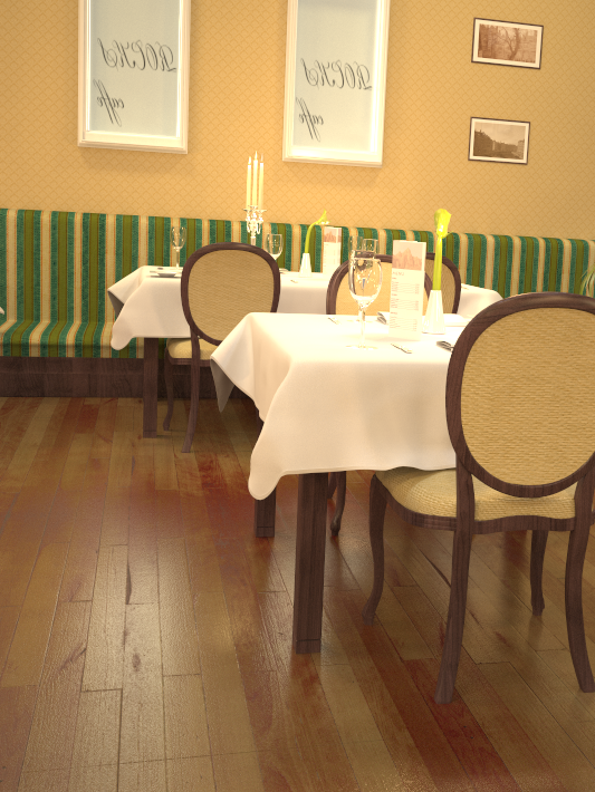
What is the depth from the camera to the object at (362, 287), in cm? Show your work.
Edge pixels: (355, 249), (363, 323)
Actual size parallel to the image plane ≈ 24.0 cm
Size in pixels = √((363 - 355)² + (323 - 249)²) = 74 px
Focal length ≈ 990 px
Depth = focal length · actual size / size in pixels = 990 · 24.0 / 74 = 321.1 cm
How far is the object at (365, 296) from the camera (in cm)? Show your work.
Edge pixels: (352, 252), (364, 349)
Actual size parallel to the image plane ≈ 25.1 cm
Size in pixels = √((364 - 352)² + (349 - 252)²) = 98 px
Depth = focal length · actual size / size in pixels = 990 · 25.1 / 98 = 253.6 cm
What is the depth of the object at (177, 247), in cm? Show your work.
Edge pixels: (178, 226), (178, 268)
Actual size parallel to the image plane ≈ 22.6 cm
Size in pixels = 268 - 226 = 42 px
Depth = focal length · actual size / size in pixels = 990 · 22.6 / 42 = 532.7 cm
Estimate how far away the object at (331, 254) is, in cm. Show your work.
Edge pixels: (329, 225), (328, 277)
Actual size parallel to the image plane ≈ 27.4 cm
Size in pixels = √((329 - 328)² + (277 - 225)²) = 52 px
Depth = focal length · actual size / size in pixels = 990 · 27.4 / 52 = 521.7 cm
